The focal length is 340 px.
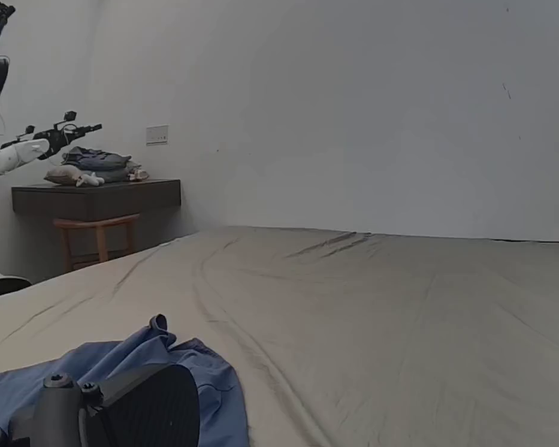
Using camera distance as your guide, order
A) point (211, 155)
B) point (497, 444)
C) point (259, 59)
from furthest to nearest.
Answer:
point (211, 155), point (259, 59), point (497, 444)

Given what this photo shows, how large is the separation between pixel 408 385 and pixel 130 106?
2096mm

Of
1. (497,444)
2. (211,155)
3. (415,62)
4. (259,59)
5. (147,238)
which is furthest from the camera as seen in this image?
(147,238)

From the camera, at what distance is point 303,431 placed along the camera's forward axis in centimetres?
37.0

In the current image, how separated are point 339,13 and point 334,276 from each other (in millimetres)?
1182

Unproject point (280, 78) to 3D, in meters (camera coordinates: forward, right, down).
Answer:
(1.515, -0.023, -0.669)

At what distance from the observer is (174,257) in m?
1.196

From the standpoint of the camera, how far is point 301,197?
155.6cm

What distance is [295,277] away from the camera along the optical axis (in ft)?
3.115

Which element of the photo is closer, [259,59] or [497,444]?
[497,444]

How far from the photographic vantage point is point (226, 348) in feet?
1.915

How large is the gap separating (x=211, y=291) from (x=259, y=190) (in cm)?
84.3

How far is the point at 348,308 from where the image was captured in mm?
714

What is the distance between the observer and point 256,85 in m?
1.571

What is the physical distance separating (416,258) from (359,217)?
0.441 m

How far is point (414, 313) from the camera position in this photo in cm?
66.2

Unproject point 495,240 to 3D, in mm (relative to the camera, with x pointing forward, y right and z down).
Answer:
(1176, 859, 81)

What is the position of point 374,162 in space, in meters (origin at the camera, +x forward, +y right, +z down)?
(1.392, 0.395, -0.259)

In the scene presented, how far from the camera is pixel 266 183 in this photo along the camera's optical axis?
162.0 cm

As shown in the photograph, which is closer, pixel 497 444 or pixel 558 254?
pixel 497 444

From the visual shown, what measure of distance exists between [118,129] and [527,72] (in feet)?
7.409

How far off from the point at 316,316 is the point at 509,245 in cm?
90.6

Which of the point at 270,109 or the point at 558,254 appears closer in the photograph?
the point at 558,254
